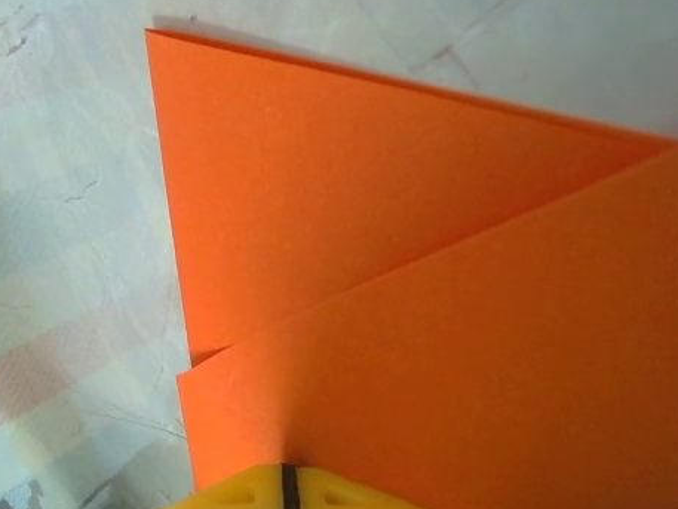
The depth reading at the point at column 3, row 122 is 112 mm.
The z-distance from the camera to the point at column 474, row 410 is 63 mm.
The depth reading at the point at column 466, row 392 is 63 mm.
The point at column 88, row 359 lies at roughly 138 mm from the camera.
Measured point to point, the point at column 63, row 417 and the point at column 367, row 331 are 149 mm apart.
